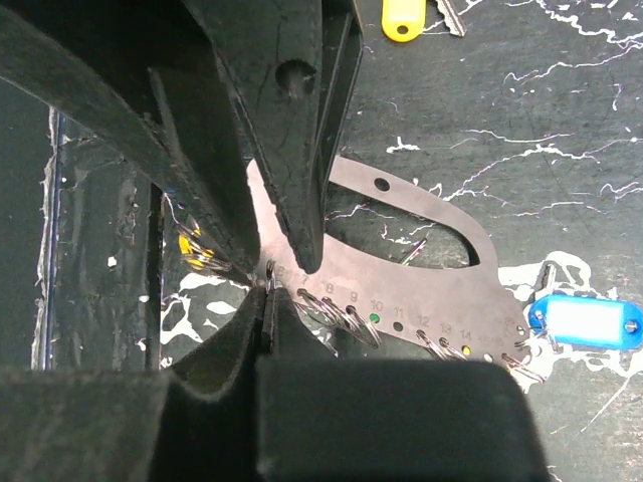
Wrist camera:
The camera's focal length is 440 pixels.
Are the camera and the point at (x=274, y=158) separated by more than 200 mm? No.
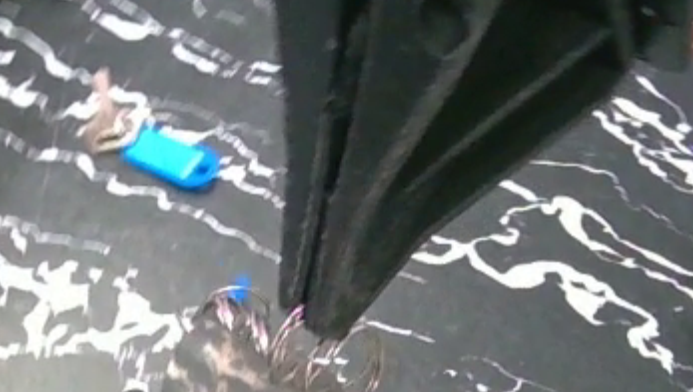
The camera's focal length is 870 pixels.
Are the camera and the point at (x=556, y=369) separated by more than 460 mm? No.
